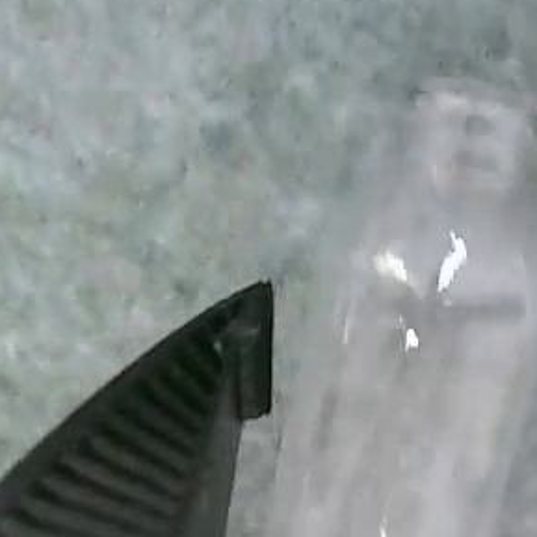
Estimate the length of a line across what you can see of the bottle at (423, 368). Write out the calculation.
Actual size ≈ 4.9 cm
Edges: (308, 336), (528, 397)
Size in pixels = √((528 - 308)² + (397 - 336)²) = 228 px
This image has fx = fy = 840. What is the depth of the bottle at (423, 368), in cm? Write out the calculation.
Depth = focal length · actual size / size in pixels = 840 · 4.9 / 228 = 18.1 cm
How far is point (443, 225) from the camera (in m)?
0.166
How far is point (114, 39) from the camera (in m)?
0.152
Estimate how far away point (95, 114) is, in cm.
15.6
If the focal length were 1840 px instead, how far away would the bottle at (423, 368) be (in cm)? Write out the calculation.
Depth = focal length · actual size / size in pixels = 1840 · 4.9 / 228 = 39.5 cm
